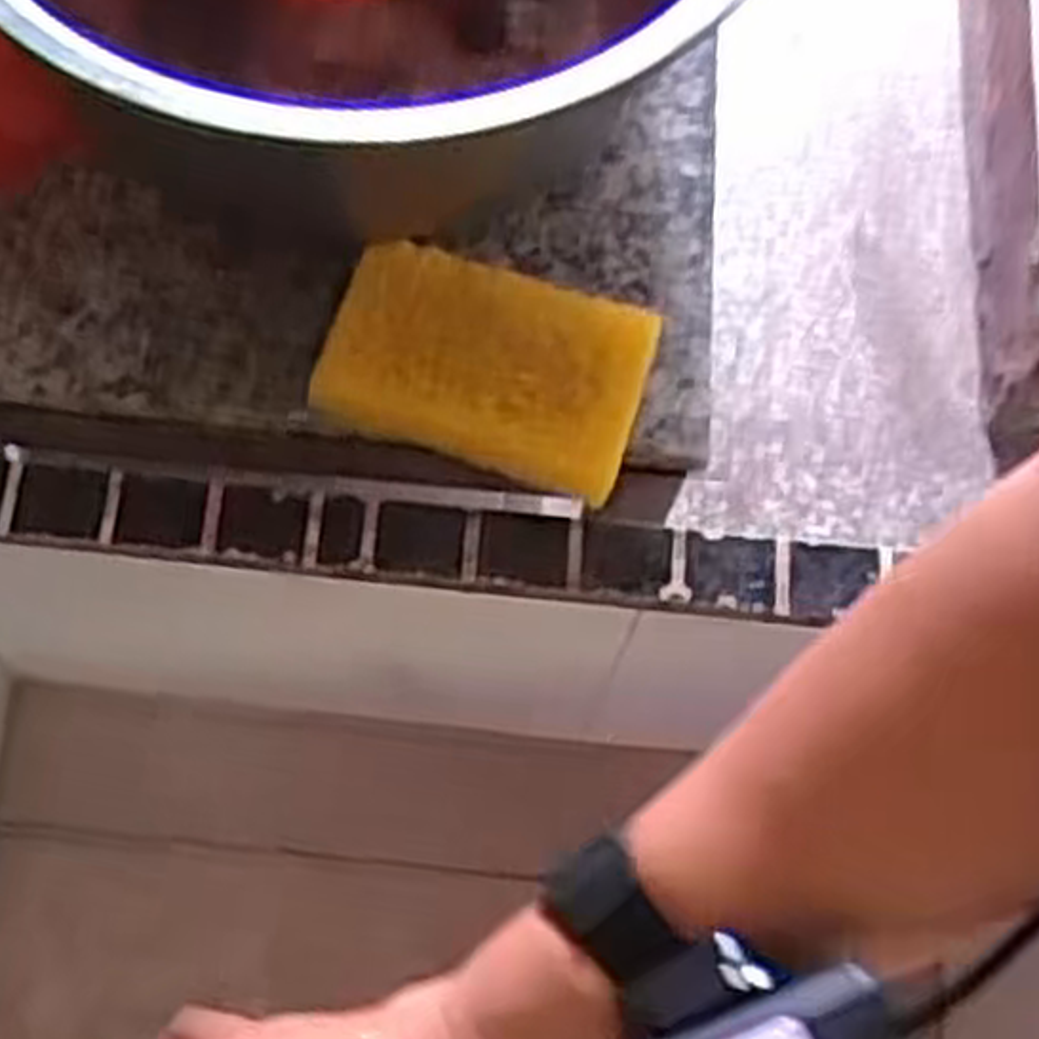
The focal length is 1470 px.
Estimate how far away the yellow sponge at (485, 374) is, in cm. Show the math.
Edge pixels: (333, 319), (639, 416)
Physical span: about 12.9 cm
Apparent span = sqrt((639 - 333)^2 + (416 - 319)^2) = 321 px
Depth = focal length * physical span / apparent span = 1470 * 12.9 / 321 = 59.1 cm
